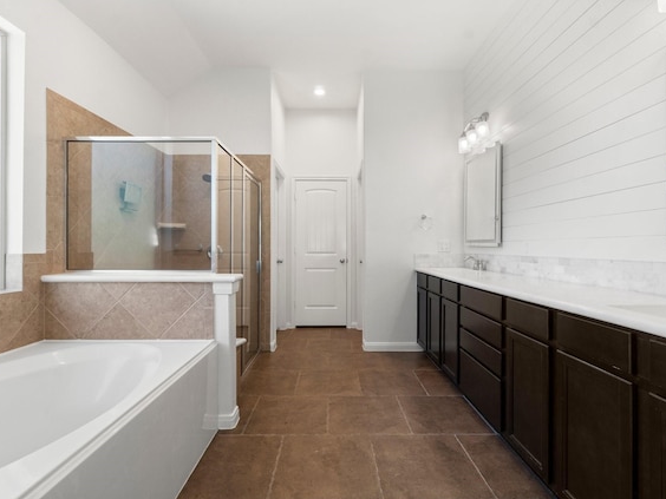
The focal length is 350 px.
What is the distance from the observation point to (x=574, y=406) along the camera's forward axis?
48.7 inches

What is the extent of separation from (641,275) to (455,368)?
4.22 ft

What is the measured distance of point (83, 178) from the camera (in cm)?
229

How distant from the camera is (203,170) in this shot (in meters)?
2.43

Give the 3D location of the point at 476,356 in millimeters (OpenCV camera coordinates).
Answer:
(865, 647, 2081)

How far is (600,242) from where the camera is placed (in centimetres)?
172

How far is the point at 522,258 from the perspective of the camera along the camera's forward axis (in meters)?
2.43

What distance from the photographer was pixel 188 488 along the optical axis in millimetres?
1556

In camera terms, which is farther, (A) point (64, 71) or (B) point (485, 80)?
(B) point (485, 80)

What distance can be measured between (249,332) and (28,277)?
61.7 inches

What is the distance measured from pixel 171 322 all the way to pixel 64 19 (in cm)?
198

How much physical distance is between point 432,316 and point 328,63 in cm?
260

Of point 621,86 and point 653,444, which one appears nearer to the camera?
point 653,444

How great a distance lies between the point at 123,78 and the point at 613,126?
10.9ft

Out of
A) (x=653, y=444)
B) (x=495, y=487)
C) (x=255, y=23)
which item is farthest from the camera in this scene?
(x=255, y=23)

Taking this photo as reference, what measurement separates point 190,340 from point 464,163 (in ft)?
9.61

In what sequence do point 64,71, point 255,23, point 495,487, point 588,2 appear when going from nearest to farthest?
point 495,487
point 588,2
point 64,71
point 255,23

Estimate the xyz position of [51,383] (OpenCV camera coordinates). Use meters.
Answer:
(-1.34, 0.64, 1.70)

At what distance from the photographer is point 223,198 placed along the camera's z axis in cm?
250

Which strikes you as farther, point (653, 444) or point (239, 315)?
point (239, 315)

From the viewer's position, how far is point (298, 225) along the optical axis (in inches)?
181

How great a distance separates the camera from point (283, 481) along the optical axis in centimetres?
159

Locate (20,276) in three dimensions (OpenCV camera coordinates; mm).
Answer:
(-1663, 145, 1905)
